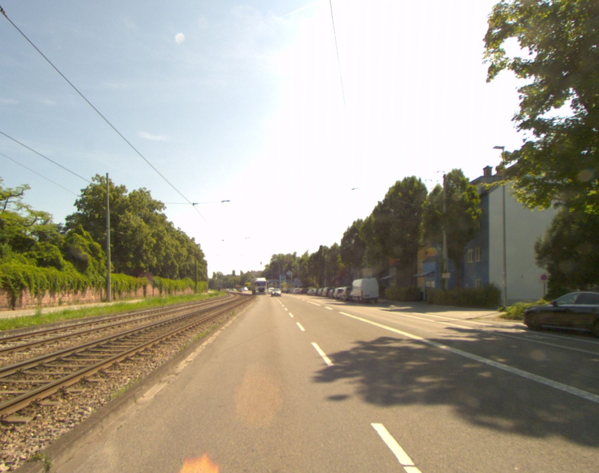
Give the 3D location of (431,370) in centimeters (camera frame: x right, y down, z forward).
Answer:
(250, 256, 714)

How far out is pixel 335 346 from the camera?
9.91 m

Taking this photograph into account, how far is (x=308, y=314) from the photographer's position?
829 inches

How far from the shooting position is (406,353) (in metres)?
8.87

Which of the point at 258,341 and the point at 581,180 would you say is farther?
the point at 581,180

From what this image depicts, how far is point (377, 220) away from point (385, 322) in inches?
1140

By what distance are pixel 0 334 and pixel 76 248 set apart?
64.0 feet

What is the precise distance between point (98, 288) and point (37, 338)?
2129 centimetres

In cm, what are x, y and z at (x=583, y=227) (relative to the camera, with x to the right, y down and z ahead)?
(1431, -30, 2072)

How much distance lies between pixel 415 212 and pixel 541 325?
2773 cm

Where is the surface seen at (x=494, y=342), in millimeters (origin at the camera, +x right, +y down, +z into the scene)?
(5575, 3096, 11051)

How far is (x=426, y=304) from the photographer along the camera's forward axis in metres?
33.1

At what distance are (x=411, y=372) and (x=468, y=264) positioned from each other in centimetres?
3154

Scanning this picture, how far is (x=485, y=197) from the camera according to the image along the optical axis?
33600mm

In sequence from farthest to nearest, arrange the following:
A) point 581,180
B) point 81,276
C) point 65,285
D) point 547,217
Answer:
1. point 547,217
2. point 81,276
3. point 65,285
4. point 581,180

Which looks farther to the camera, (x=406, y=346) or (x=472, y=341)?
(x=472, y=341)

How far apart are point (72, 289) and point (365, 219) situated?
3991cm

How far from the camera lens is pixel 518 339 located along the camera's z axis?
12.3 meters

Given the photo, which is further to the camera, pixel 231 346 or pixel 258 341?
pixel 258 341

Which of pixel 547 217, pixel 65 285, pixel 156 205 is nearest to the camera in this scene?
pixel 65 285

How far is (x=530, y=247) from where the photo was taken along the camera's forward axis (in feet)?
106

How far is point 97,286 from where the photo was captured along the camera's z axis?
30911 mm

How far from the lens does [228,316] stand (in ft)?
66.9
